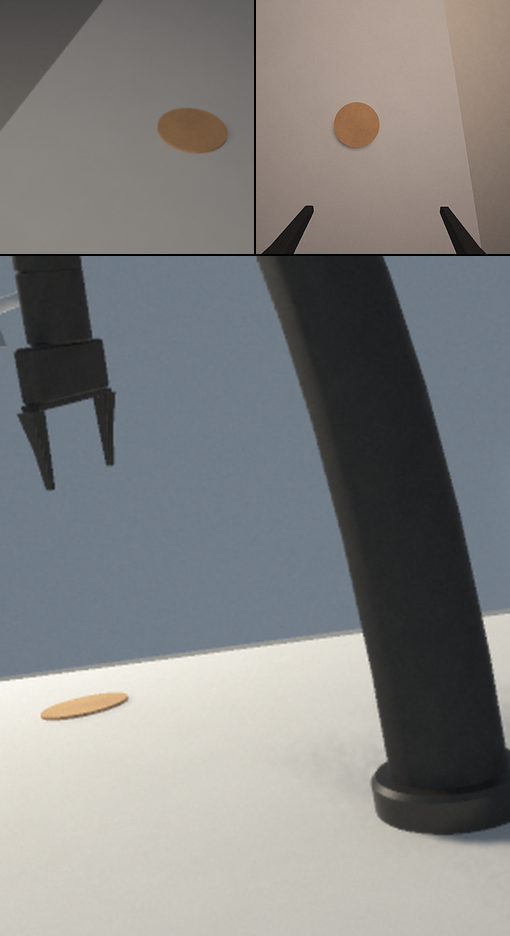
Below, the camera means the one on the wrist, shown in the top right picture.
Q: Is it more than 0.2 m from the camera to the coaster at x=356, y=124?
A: Yes.
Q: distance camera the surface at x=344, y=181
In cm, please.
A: The camera is separated from the surface at x=344, y=181 by 40.6 cm.
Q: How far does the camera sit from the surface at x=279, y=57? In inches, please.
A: In camera coordinates, the surface at x=279, y=57 has a depth of 14.3 in.
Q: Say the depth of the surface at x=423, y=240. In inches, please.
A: The surface at x=423, y=240 is at a depth of 18.0 in.
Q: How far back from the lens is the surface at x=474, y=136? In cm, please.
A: Along the camera's viewing axis, the surface at x=474, y=136 is 125.3 cm out.
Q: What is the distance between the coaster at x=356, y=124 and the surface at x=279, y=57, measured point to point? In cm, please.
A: Measured point to point, the coaster at x=356, y=124 and the surface at x=279, y=57 are 20.9 cm apart.
